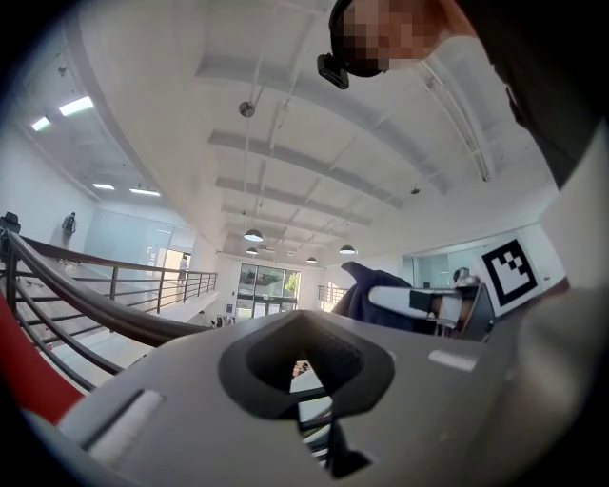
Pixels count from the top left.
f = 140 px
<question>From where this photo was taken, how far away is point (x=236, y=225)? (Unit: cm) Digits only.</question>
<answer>617.8</answer>
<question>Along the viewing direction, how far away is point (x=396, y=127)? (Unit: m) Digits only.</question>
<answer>1.712</answer>
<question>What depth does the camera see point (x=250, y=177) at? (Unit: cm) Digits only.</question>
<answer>350.5</answer>
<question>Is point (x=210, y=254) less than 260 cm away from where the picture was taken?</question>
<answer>No</answer>
